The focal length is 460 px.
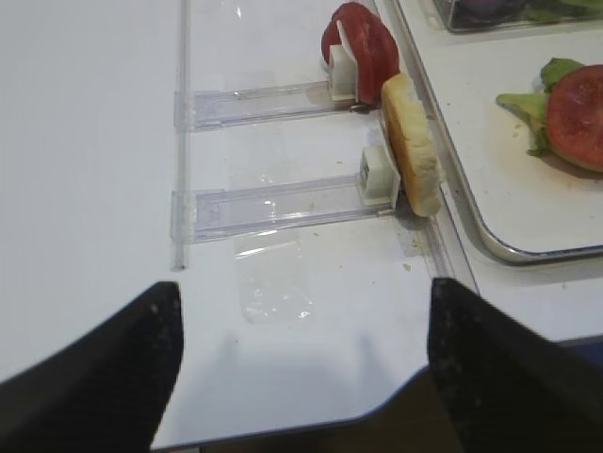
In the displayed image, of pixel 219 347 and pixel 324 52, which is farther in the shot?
pixel 324 52

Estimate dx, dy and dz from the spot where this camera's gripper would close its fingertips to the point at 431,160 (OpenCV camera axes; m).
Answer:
(0.069, -0.052, 0.127)

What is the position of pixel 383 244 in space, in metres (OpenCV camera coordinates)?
(0.055, 0.027, 0.309)

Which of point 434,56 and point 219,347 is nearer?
point 219,347

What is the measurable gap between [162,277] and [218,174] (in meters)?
0.09

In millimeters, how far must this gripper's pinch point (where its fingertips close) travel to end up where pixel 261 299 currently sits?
175

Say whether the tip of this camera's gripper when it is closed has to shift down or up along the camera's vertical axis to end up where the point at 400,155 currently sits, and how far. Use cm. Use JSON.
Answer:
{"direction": "up", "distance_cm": 5.7}

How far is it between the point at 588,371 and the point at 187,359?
9.33 inches

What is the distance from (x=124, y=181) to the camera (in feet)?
1.13

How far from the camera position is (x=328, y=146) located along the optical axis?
357 mm

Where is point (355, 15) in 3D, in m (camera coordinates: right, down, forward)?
(0.039, -0.140, 0.344)

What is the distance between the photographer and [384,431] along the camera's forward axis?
0.826ft

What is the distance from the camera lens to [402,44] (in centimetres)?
41.6

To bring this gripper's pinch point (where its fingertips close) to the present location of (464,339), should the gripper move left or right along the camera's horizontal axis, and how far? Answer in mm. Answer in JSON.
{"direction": "right", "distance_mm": 33}

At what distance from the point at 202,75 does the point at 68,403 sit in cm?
37.2

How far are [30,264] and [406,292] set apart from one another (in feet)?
0.81

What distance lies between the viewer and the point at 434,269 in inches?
11.75

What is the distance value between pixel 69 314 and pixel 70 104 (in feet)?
0.62

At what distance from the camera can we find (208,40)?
43.3cm

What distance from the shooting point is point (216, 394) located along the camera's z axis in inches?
10.27

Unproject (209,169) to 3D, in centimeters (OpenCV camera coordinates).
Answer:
(-7.0, -2.7, 34.9)

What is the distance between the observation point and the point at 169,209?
0.33 metres

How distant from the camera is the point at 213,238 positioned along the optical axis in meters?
0.32

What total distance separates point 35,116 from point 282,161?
21.2 cm

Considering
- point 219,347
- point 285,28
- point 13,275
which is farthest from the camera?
point 285,28

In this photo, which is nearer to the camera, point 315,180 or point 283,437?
point 283,437

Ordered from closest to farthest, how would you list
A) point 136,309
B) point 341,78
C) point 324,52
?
point 136,309, point 341,78, point 324,52
